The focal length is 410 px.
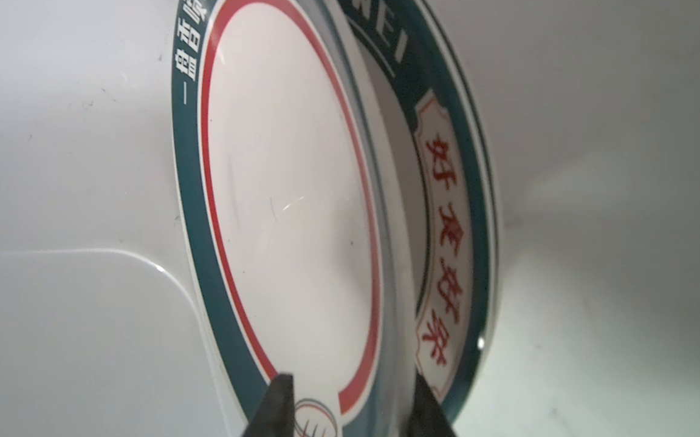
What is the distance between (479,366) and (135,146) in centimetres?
19.1

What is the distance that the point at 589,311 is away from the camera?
0.320 ft

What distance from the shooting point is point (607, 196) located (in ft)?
0.29

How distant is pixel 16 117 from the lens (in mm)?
184

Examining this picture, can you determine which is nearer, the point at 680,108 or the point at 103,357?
the point at 680,108

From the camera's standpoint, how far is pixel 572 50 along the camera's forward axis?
8.2cm

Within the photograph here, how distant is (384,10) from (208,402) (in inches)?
7.91

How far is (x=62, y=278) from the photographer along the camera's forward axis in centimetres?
19.3

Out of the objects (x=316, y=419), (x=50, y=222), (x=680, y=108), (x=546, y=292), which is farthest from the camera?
(x=50, y=222)

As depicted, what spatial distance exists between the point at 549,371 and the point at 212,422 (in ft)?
0.57

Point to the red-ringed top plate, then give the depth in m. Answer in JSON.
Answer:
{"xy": [290, 206], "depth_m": 0.148}

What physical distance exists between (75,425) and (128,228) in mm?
81

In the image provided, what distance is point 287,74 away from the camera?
12.5 centimetres

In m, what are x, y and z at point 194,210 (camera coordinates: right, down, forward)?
(-0.071, -0.004, 0.189)

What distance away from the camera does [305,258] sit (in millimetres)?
147

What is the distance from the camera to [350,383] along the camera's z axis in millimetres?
128

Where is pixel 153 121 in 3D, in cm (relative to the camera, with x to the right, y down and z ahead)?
(-10.6, -4.9, 21.5)

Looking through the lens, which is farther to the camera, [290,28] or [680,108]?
[290,28]
